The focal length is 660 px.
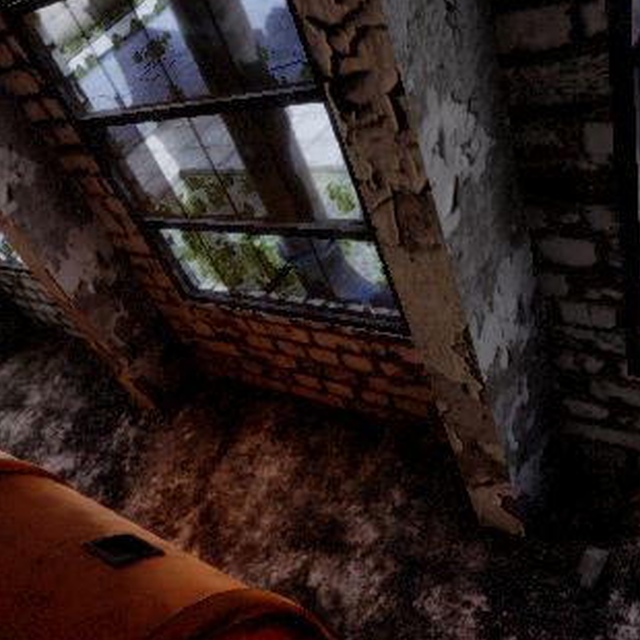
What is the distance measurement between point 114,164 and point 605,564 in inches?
211

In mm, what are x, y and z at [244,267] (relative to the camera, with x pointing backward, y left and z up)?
(-10617, 1237, 784)

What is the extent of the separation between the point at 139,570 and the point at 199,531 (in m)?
2.68

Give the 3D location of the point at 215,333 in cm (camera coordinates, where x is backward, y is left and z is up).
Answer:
(-740, 120, -18)

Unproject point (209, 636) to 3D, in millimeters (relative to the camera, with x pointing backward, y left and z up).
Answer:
(-3294, 592, -1693)

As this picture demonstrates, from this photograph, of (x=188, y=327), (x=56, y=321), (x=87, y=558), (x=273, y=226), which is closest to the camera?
(x=87, y=558)

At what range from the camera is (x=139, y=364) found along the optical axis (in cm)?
761

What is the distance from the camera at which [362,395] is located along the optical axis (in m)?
6.59

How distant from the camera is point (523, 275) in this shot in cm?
420

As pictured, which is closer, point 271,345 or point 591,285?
point 591,285

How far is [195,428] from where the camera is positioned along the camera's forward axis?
768cm

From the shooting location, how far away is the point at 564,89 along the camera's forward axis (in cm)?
347

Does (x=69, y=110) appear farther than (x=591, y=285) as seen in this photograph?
Yes

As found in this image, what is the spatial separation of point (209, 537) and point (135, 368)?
7.42 feet

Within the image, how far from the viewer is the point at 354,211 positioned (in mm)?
10927

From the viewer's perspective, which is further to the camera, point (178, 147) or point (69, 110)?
point (178, 147)

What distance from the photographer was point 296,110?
14899mm

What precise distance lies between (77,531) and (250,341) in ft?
10.3

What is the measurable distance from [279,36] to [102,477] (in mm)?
15016

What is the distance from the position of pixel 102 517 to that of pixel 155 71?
64.4 ft

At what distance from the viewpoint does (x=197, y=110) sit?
5.03m

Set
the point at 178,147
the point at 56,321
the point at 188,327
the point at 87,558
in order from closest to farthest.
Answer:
the point at 87,558, the point at 188,327, the point at 56,321, the point at 178,147

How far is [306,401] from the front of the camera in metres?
7.35
